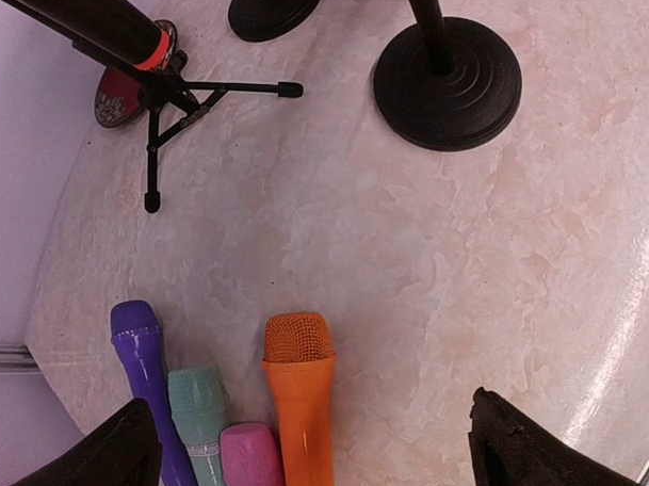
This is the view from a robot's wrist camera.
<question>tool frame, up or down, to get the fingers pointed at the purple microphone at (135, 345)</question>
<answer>Go down.</answer>
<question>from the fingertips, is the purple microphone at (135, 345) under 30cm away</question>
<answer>Yes.</answer>
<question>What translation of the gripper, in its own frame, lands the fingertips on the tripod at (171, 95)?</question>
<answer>The gripper should go 12cm left, 6cm up and 26cm forward.</answer>
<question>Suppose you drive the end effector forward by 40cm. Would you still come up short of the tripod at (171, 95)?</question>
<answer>No.</answer>
